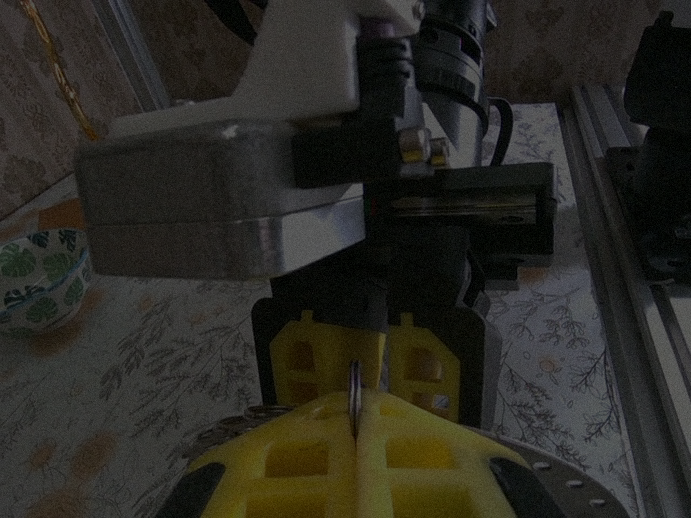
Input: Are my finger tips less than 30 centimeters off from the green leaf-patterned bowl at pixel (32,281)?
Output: No.
